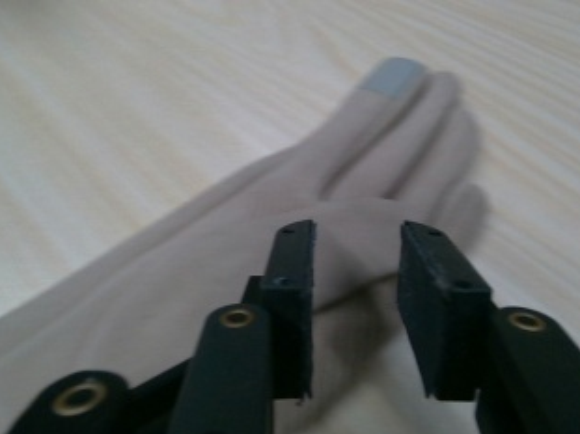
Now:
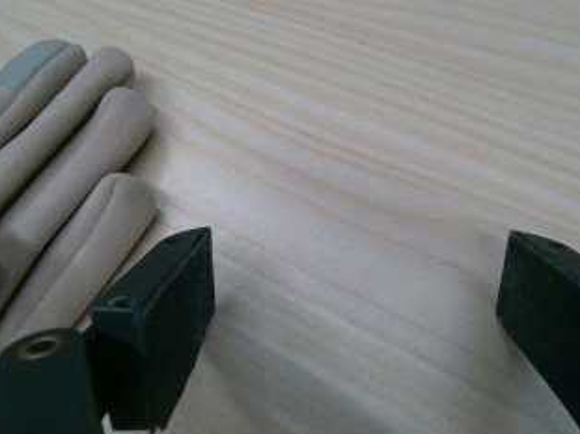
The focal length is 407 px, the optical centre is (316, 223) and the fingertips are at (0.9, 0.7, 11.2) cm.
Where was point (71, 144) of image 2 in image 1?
[429, 149]
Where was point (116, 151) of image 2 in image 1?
[463, 161]
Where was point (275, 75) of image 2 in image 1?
[564, 113]
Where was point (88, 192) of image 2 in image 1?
[445, 190]
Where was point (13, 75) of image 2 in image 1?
[385, 86]
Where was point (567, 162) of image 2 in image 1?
out of view
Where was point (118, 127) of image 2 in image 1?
[464, 142]
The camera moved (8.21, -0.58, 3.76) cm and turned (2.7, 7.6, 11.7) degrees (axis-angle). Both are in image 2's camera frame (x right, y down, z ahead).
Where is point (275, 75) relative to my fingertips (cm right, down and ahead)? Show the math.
In image 1: (564, 113)
Lens distortion: small
Without the rotation = (564, 113) rotated by (-2.7, -7.6, -11.7) degrees = (470, 101)
Parallax in x = 470 - 275 = 195 px
Pixels from centre = 470 - 316 = 154 px
Depth = (focal length × move right - pixels from centre × move ahead) / parallax = (407 × 8.21 - 154 × 3.76) / 195 = (3341.47 - 579.04) / 195 = 2762.43 / 195 = 14.2 cm
Right of the camera = (x - centre x) × depth / focal length = (275 - 316) × 14.2 / 407 = -1.4 cm
Down from the camera = (y - centre y) × depth / focal length = (75 - 223) × 14.2 / 407 = -5.2 cm
Offset = (right, down, depth) - fingertips = (-1.4, -5.2, 14.2) - (0.9, 0.7, 11.2) = (-2.3, -5.9, 3.0) cm
Would the fingertips close on that exact spot? no
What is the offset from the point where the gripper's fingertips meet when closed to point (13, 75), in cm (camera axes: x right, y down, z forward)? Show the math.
In image 1: (385, 86)
Lens distortion: small
Without the rotation = (385, 86) rotated by (-2.7, -7.6, -11.7) degrees = (304, 103)
Parallax in x = 304 - 13 = 291 px
Pixels from centre = 304 - 316 = -12 px
Depth = (focal length × move right - pixels from centre × move ahead) / parallax = (407 × 8.21 - (-12) × 3.76) / 291 = (3341.47 - (-45.12)) / 291 = 3386.59 / 291 = 11.6 cm
Right of the camera = (x - centre x) × depth / focal length = (13 - 316) × 11.6 / 407 = -8.6 cm
Down from the camera = (y - centre y) × depth / focal length = (75 - 223) × 11.6 / 407 = -4.2 cm
Offset = (right, down, depth) - fingertips = (-8.6, -4.2, 11.6) - (0.9, 0.7, 11.2) = (-9.5, -4.9, 0.4) cm
Would the fingertips close on that exact spot? no
